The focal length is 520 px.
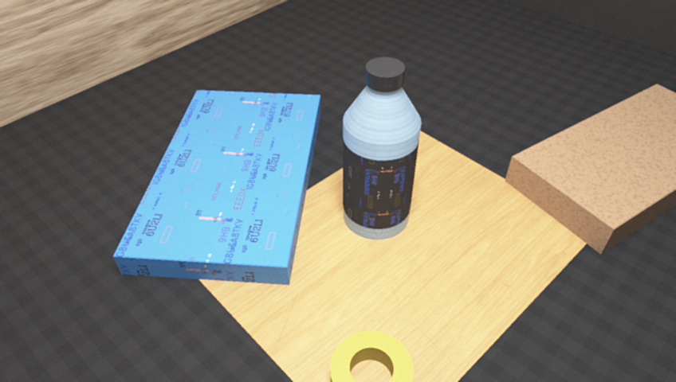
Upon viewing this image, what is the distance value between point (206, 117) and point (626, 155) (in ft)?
1.45

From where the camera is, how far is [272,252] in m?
0.44

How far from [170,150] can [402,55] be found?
362 mm

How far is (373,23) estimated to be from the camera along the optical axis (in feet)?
2.65

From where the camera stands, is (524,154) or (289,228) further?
(524,154)

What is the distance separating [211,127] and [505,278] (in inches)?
13.40

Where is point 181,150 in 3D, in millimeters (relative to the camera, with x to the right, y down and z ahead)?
(-163, -42, 544)

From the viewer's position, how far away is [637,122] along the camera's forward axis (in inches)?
22.06

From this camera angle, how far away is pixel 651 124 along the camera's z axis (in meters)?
0.56

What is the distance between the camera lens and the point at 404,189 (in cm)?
45.3

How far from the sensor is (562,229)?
49.6cm

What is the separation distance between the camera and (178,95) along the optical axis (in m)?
0.67

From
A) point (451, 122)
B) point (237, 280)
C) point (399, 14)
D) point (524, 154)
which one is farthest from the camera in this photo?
point (399, 14)

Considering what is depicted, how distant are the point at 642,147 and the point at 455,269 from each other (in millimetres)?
243

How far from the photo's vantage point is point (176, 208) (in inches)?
19.04

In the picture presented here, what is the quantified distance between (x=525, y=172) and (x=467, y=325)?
6.96 inches

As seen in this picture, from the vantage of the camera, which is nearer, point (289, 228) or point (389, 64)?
point (389, 64)

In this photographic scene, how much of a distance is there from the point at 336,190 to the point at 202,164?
0.452ft

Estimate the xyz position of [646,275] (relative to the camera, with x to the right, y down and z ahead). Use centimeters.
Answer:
(27.0, 7.4, 45.8)

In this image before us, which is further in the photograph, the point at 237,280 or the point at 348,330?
the point at 237,280

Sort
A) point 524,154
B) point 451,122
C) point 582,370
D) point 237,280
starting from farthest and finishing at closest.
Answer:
point 451,122 → point 524,154 → point 237,280 → point 582,370

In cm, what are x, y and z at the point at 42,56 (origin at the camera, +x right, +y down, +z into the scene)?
(-35.1, -16.0, 62.0)

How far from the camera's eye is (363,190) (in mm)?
449
